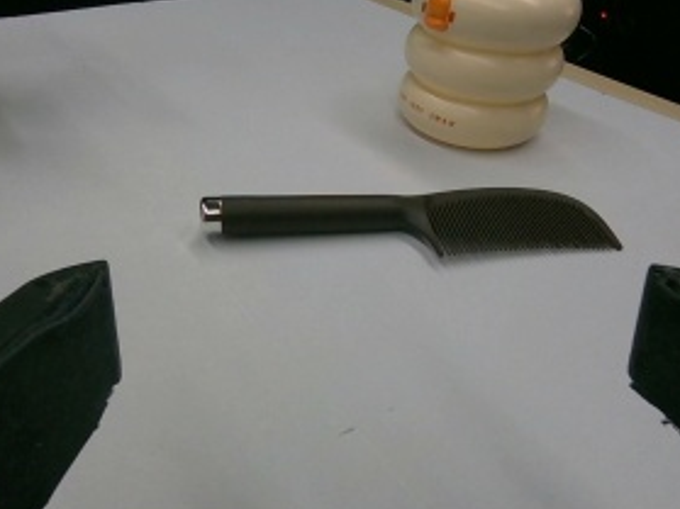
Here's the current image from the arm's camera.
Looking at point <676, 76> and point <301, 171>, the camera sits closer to point <301, 171>.
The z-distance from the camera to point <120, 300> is 22.9 cm.
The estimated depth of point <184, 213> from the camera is 28.0 cm.
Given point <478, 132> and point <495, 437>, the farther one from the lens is point <478, 132>.
